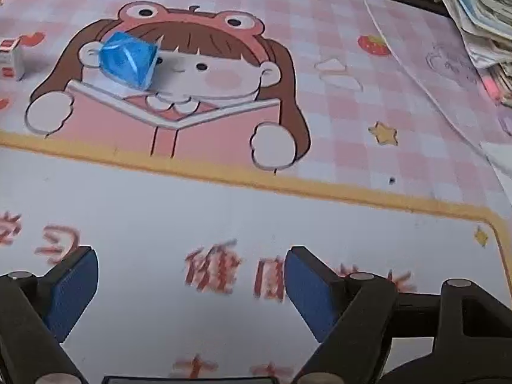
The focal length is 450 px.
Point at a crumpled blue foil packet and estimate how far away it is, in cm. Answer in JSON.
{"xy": [127, 58], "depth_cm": 33.1}
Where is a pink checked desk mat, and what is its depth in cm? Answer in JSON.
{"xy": [324, 33], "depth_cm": 42.7}
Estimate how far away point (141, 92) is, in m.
0.33
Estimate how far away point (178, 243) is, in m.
0.24
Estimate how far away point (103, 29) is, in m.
0.39
